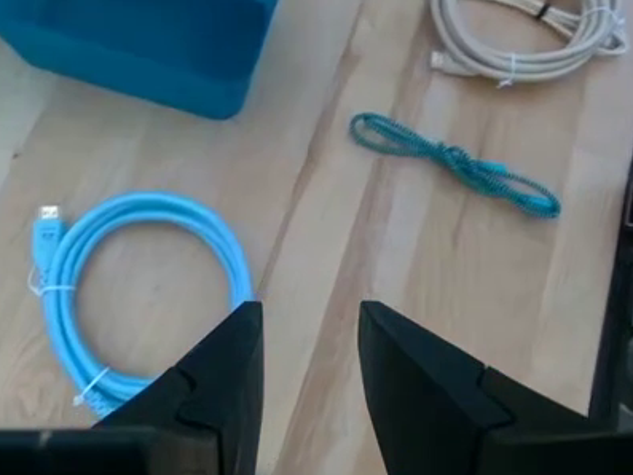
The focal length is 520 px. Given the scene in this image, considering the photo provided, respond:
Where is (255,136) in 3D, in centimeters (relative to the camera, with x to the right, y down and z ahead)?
(-4.4, -7.3, 36.8)

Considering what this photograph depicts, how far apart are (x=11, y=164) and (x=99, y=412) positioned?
178 millimetres

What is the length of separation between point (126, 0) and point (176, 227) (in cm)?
18.3

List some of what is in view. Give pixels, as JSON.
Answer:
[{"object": "light-blue coiled cable", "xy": [145, 295]}]

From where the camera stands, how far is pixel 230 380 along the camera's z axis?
7.1 centimetres

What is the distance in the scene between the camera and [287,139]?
1.221 ft

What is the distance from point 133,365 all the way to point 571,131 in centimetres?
36.3

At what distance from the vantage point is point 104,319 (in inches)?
12.61

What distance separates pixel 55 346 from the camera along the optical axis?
296 millimetres

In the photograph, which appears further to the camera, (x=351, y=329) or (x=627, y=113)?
(x=627, y=113)

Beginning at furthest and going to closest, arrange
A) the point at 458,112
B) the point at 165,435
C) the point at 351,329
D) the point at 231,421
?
the point at 458,112 > the point at 351,329 > the point at 231,421 > the point at 165,435

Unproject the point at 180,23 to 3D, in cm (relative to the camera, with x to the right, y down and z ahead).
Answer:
(-10.3, -16.3, 37.9)

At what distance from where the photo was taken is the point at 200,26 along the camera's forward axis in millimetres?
381

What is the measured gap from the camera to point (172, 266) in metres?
0.336

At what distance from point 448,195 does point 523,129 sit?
8.4cm

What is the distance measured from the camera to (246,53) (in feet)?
1.253

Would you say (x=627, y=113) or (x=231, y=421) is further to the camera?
(x=627, y=113)

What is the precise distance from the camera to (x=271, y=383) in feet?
1.084
